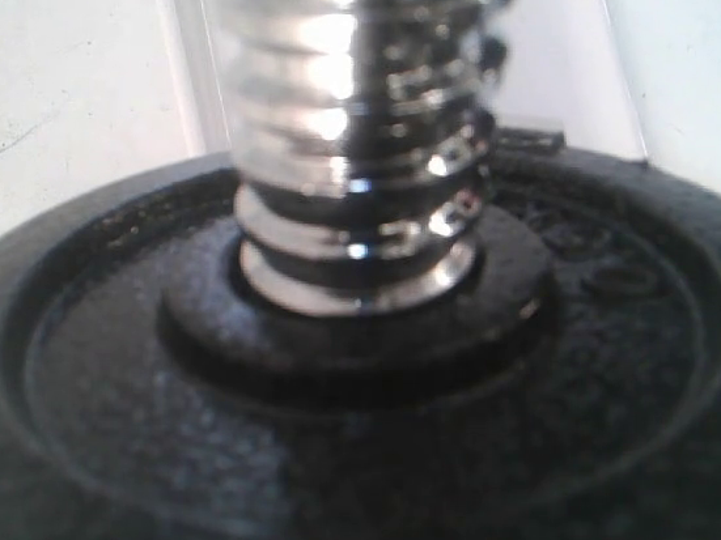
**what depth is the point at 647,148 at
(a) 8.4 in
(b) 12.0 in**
b

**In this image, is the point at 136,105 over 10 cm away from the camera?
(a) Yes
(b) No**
a

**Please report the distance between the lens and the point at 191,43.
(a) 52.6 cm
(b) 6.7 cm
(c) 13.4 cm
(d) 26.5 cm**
d

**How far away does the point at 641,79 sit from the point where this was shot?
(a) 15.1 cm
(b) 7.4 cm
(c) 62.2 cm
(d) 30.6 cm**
d

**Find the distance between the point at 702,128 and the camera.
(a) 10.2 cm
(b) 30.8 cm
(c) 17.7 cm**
b

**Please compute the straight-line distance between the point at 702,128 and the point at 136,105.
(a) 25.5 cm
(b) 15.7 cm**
a

